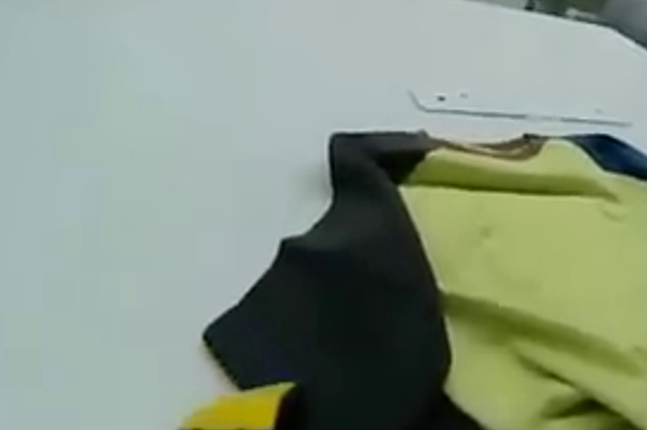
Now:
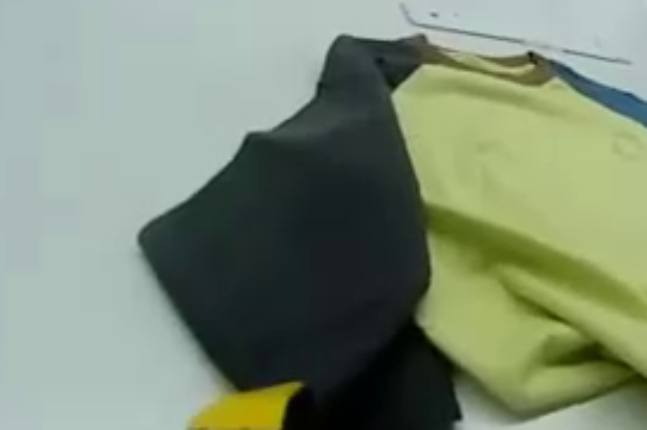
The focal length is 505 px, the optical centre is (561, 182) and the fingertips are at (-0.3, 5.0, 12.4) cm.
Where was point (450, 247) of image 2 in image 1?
[465, 326]
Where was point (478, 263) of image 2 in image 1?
[490, 338]
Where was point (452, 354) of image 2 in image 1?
[473, 414]
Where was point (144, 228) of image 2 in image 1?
[207, 329]
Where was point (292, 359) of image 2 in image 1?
[345, 428]
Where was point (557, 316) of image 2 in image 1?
[558, 377]
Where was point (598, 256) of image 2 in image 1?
[590, 324]
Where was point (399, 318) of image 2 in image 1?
[429, 391]
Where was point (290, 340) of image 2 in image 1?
[340, 412]
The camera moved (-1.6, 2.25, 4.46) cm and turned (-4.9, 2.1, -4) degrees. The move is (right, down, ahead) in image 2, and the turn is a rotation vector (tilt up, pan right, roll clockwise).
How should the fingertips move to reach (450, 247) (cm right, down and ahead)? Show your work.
Same point in image 1: (465, 326)
Lens distortion: too large to triangulate
Depth: about 23.0 cm
Right of the camera = (x - centre x) * depth / focal length = (450 - 561) * 23.0 / 505 = -5.1 cm
Down from the camera = (y - centre y) * depth / focal length = (247 - 182) * 23.0 / 505 = 3.0 cm
Offset = (right, down, depth) - fingertips = (-5.1, 3.0, 23.0) - (-0.3, 5.0, 12.4) = (-4.8, -2.0, 10.6) cm
Between the fingers? no
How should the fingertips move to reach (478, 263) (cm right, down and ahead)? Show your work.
Same point in image 1: (490, 338)
Lens distortion: too large to triangulate
Depth: about 23.0 cm
Right of the camera: about -3.9 cm
Down from the camera: about 3.8 cm
Offset = (right, down, depth) - fingertips = (-3.9, 3.8, 23.0) - (-0.3, 5.0, 12.4) = (-3.6, -1.2, 10.6) cm
Between the fingers? no
